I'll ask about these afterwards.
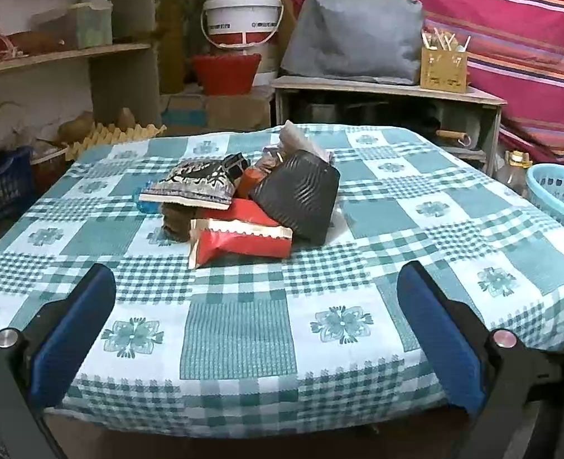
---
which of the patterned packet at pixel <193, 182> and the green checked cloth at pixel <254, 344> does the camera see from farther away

The patterned packet.

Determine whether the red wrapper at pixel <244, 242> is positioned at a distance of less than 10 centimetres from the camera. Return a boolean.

False

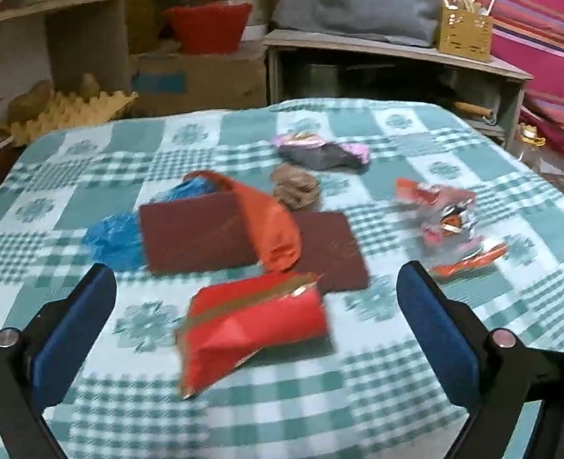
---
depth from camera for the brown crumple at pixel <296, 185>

30.5 centimetres.

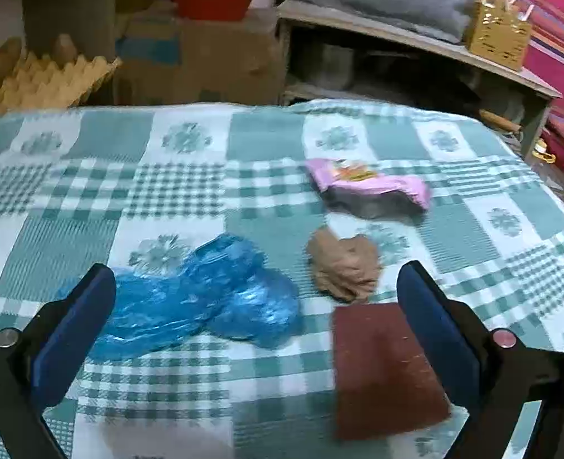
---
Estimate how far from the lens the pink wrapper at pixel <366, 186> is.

24.7 centimetres.

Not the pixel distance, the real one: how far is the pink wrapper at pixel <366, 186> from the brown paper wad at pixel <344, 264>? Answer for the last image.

7.5 centimetres.

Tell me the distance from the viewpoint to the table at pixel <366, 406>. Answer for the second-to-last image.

17.9 centimetres.

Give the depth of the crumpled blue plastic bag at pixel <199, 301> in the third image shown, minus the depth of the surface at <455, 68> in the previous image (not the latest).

-74.4 centimetres.

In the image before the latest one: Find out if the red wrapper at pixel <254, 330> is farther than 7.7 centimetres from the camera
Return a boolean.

True

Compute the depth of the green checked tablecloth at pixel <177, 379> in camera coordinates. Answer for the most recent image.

16.8 centimetres.

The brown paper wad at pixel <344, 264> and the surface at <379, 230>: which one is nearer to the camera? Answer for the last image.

The brown paper wad at pixel <344, 264>.

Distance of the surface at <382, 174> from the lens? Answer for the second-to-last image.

38.7 centimetres.

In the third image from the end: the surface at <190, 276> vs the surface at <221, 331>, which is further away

The surface at <190, 276>.

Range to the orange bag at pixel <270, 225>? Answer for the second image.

25.8 centimetres.

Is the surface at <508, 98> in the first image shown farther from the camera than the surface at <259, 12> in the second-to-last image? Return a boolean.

True

